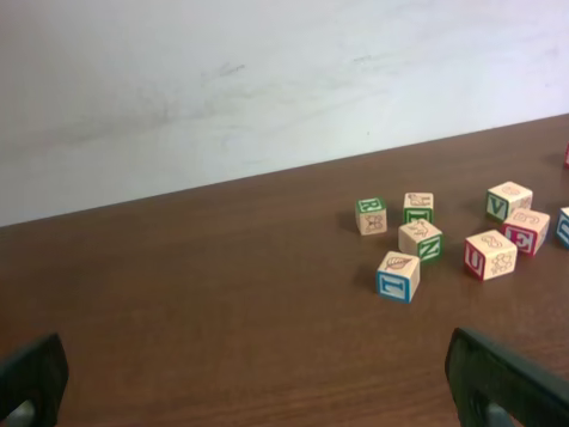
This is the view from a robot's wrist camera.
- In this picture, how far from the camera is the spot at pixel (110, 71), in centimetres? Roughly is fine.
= 53
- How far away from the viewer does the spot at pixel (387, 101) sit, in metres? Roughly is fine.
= 0.59
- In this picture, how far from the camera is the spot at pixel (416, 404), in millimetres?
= 283
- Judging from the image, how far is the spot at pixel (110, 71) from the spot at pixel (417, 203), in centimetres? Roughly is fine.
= 45
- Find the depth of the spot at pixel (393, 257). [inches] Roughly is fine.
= 15
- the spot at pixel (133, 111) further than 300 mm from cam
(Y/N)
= Y.
